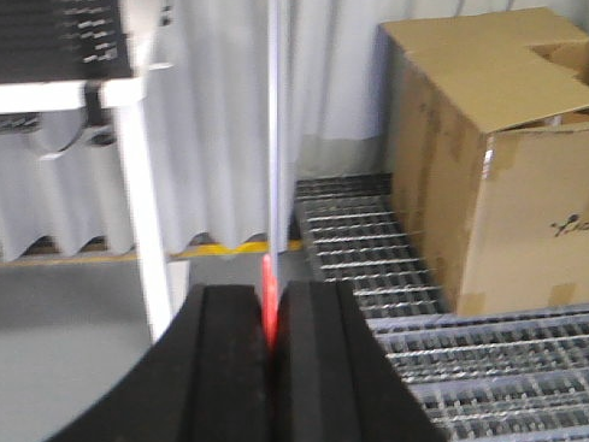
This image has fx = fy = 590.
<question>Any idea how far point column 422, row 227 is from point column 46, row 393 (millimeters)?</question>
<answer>955 mm</answer>
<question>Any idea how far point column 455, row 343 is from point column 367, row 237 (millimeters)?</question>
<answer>350 mm</answer>
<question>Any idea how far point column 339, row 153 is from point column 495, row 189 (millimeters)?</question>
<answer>768 mm</answer>
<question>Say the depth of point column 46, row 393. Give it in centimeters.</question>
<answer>138.9 cm</answer>
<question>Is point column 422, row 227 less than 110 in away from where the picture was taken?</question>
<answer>yes</answer>
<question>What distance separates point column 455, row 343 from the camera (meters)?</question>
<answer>1.328 m</answer>
